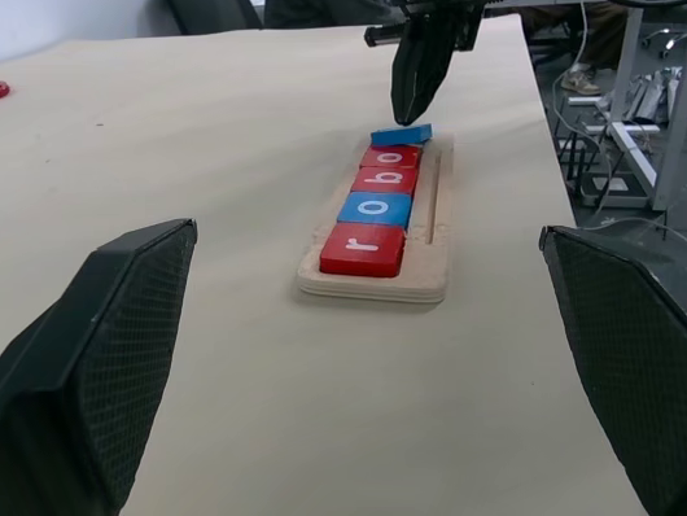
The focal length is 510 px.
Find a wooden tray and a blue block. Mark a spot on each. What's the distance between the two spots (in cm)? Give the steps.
Wooden tray: pixel (419, 283), depth ≈ 19.3 cm
Blue block: pixel (367, 208), depth ≈ 24.2 cm
Difference across the image ≈ 3.3 cm
Depth difference = 24.2 - 19.3 = 4.9 cm
Distance = √(difference across the image² + depth difference²) = √(3.3² + 4.9²) = 5.9 cm
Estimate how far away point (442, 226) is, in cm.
22.8
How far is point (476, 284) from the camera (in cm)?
20.1
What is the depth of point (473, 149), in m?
0.312
